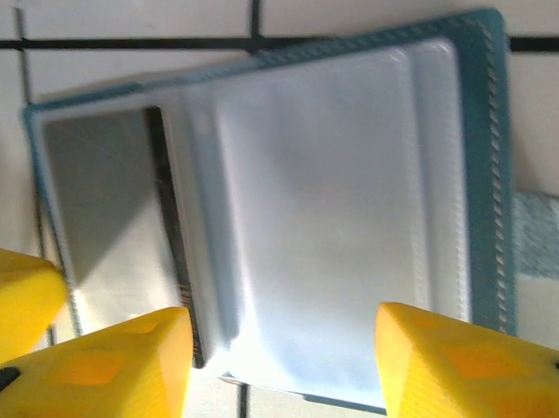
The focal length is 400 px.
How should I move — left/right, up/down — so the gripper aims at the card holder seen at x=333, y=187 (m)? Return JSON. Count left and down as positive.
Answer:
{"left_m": -0.013, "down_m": -0.026}
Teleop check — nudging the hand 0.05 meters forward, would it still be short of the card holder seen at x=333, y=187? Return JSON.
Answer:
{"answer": false}
